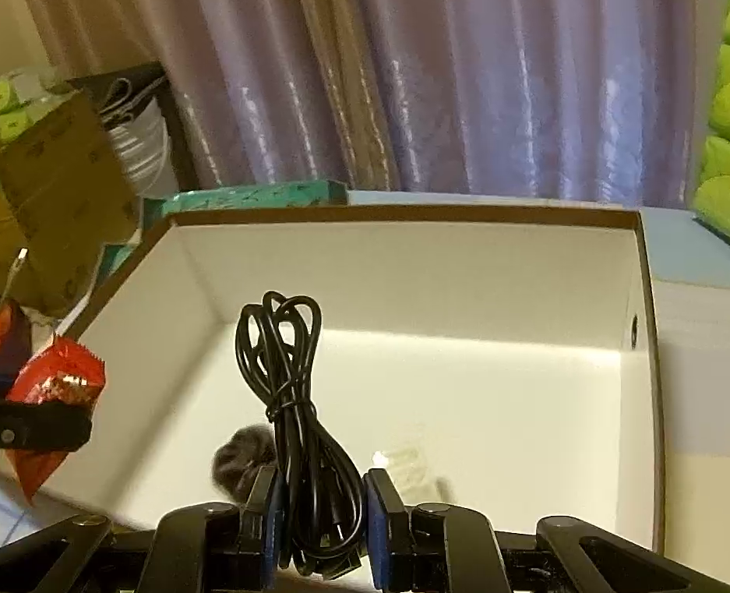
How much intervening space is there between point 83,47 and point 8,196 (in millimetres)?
914

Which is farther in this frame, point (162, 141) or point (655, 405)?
point (162, 141)

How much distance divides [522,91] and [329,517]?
136.3 cm

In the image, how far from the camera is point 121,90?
4.570 ft

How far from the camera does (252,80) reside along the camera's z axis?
1.470 meters

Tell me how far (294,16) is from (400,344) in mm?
1174

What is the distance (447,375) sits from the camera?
1.349ft

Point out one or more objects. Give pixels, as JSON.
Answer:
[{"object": "coiled black cable", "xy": [293, 404]}]

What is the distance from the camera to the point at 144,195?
1493 millimetres

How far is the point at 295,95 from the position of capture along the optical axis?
145.4cm

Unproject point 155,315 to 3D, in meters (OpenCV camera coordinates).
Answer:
(-0.160, 0.013, 0.427)

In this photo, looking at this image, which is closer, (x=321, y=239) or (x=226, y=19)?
(x=321, y=239)

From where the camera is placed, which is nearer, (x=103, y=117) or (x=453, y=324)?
(x=453, y=324)

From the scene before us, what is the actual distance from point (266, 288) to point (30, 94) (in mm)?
1147

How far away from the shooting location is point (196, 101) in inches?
61.71

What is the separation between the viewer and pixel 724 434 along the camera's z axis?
0.324 meters

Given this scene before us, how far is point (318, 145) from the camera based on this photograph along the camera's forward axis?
1538 millimetres

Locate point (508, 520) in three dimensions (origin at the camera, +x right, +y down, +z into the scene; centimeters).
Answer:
(8.5, 12.8, 31.4)
